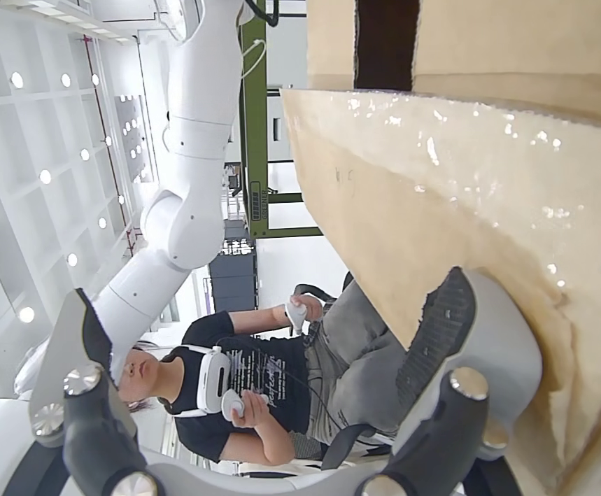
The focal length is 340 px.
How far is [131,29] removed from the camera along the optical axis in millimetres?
6163

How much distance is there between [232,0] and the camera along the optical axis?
363mm

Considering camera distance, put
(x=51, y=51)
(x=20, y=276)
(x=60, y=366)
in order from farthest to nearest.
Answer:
1. (x=51, y=51)
2. (x=20, y=276)
3. (x=60, y=366)

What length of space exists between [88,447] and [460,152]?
0.374 ft

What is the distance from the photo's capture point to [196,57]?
1.266ft

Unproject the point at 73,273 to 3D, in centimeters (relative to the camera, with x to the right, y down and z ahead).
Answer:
(-398.5, 42.2, 539.6)

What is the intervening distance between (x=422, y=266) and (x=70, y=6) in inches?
289.69

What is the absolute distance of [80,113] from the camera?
6093 millimetres

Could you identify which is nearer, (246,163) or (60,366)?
(60,366)

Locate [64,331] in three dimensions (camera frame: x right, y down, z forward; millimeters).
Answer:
(-70, 24, 89)

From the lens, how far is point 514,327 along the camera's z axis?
0.264 ft

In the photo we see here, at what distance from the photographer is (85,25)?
225.50 inches

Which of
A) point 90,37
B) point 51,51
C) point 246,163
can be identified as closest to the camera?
point 246,163

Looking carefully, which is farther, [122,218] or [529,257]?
[122,218]

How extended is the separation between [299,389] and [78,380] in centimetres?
84.8

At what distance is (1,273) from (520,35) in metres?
6.06

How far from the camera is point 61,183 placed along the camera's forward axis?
212.02 inches

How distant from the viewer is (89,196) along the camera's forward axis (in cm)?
611.5

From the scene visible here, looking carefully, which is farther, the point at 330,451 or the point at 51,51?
the point at 51,51

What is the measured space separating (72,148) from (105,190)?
3.550ft

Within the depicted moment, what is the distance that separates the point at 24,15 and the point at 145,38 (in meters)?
2.00

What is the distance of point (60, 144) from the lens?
5.45 metres

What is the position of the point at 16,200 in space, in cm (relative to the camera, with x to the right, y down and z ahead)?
(-407.8, -70.3, 435.5)
